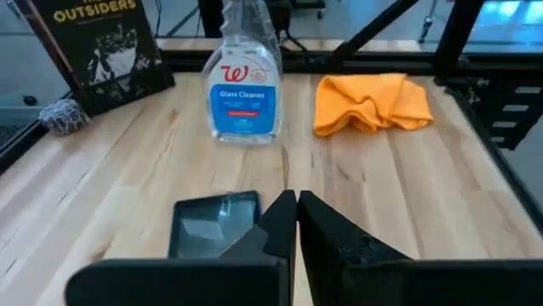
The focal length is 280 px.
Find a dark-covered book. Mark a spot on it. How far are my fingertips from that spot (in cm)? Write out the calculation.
Where the fingertips would meet: at (299, 204), depth: about 11.0 cm
Dark-covered book: at (97, 51), depth: about 44.7 cm
Ahead = object depth - fingertip depth = 44.7 - 11.0 = 33.7 cm
Right of the fingertips: about -30.1 cm
Down from the fingertips: about -19.0 cm
Total distance = sqrt(ahead^2 + right^2 + down^2) = sqrt(33.7^2 + (-30.1)^2 + (-19.0)^2) = 49.0 cm
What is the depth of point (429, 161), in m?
0.396
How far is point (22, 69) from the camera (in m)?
2.248
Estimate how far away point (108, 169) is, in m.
0.407
